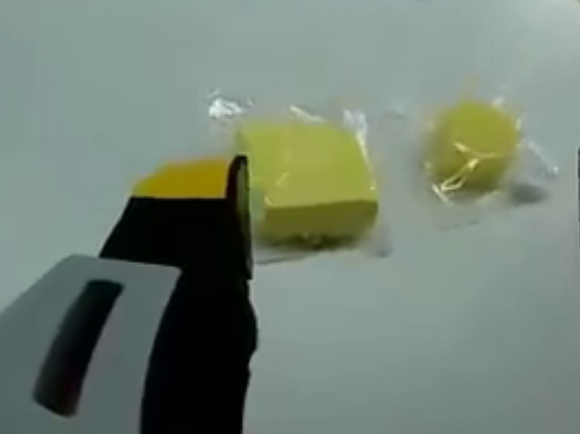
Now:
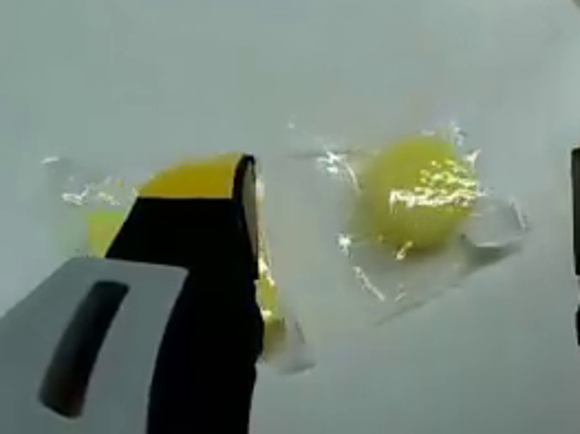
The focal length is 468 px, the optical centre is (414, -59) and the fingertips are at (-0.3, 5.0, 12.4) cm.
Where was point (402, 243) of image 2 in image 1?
[465, 177]
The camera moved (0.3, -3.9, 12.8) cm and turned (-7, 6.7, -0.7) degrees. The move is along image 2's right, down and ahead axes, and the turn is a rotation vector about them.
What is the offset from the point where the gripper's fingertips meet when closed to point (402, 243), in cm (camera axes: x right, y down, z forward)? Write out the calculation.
Match in image 1: (465, 177)
Lens distortion: too large to triangulate
Depth by eye ~ 25.7 cm
Right of the camera ~ -0.8 cm
Down from the camera ~ 19.6 cm
From the fingertips = (right, down, depth) - fingertips = (-0.8, 19.6, 25.7) - (-0.3, 5.0, 12.4) = (-0.5, 14.6, 13.3) cm
Would closing now pinch that exact spot? no
